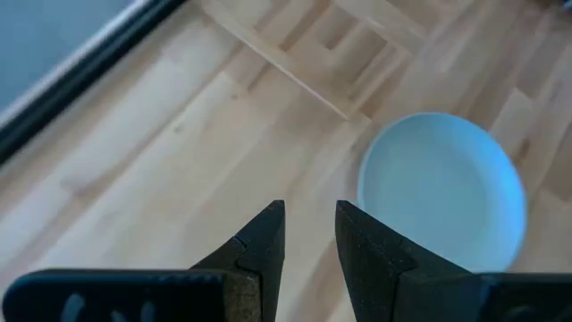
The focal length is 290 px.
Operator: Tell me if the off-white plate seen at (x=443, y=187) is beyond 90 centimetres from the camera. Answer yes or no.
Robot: No.
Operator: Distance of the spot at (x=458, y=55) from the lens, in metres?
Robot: 0.400 metres.
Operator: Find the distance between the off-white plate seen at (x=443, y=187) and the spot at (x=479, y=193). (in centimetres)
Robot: 4.7 centimetres.
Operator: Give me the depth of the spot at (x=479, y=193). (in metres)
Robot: 0.351 metres.
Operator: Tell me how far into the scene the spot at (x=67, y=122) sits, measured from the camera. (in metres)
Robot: 0.312 metres.
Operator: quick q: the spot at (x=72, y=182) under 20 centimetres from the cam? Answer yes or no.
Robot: No.
